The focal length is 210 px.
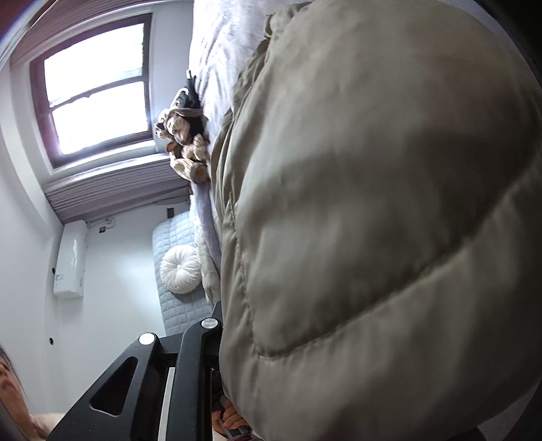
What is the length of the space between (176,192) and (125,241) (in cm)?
86.4

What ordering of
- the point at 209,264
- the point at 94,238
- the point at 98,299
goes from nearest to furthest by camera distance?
the point at 209,264, the point at 98,299, the point at 94,238

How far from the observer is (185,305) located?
145.2cm

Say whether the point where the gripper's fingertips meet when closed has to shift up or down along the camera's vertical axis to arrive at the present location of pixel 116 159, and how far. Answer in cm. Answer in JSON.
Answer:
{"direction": "up", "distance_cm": 80.2}

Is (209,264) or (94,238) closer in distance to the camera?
(209,264)

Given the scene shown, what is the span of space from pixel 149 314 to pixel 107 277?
0.630 metres

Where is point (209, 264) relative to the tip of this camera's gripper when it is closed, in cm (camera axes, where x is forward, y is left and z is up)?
(83.2, 26.6, -11.8)

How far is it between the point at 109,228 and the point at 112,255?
38.1 centimetres

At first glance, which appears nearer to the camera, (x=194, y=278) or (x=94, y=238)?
(x=194, y=278)

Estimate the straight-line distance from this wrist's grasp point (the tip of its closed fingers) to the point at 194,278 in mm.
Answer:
1472

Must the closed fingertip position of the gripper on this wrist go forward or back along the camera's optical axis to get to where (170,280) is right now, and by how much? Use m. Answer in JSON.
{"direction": "forward", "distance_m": 1.329}

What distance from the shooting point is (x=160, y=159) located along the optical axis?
185.0 cm

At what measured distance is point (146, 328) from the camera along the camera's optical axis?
1477 mm

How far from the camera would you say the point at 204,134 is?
78.4cm

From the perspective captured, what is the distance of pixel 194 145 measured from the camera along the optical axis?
80.2 cm

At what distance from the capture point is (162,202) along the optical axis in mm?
2357

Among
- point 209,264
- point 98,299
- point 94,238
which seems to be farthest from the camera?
point 94,238

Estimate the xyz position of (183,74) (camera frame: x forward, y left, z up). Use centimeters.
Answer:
(135.9, 72.7, 139.1)

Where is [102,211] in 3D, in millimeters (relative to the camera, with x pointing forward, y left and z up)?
(1938, 1948, 237)

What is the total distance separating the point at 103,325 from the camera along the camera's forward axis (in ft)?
4.347

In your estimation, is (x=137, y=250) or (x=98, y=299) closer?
(x=98, y=299)

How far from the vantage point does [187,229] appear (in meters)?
1.814

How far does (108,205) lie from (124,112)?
107.2cm

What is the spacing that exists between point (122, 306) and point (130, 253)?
589 mm

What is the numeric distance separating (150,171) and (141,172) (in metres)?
0.095

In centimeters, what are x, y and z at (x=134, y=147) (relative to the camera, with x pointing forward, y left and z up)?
(176.8, 138.1, 89.2)

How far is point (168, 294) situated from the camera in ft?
4.972
